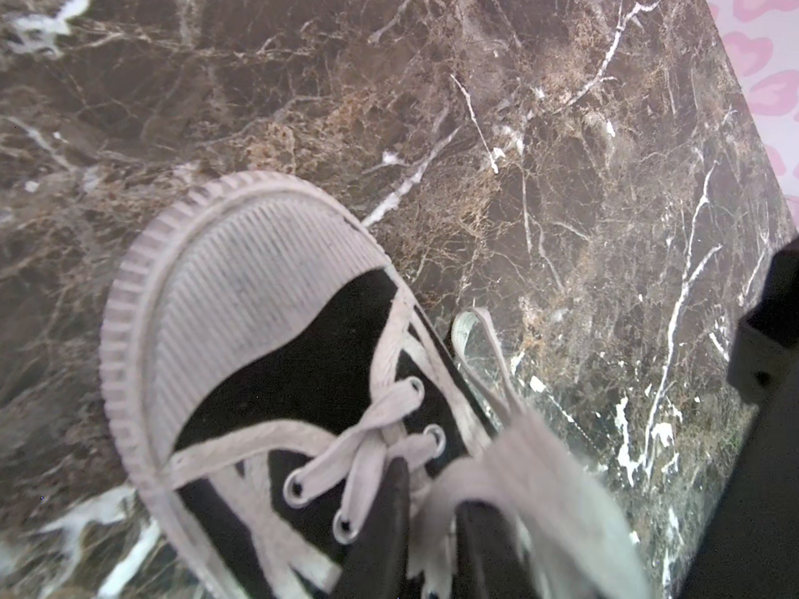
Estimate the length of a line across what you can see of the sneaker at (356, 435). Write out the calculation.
Real span ≈ 14.3 cm
Edge pixels: (180, 554), (497, 340)
Span in the image = sqrt((497 - 180)^2 + (554 - 340)^2) = 382 px
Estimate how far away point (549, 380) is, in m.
0.21
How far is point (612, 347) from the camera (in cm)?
25.0
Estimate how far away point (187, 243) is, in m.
0.10
